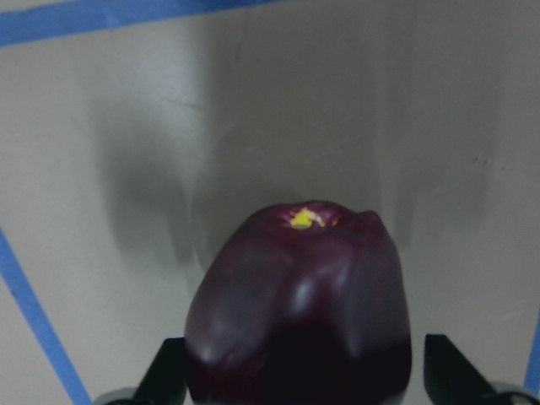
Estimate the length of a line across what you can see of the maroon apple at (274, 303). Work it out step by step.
Physical size: about 8.2 cm
Endpoints: (191, 303), (405, 303)
Apparent size = 405 - 191 = 214 px
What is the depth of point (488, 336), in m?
0.21
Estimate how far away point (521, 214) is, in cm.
17.4
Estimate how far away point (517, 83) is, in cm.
14.7
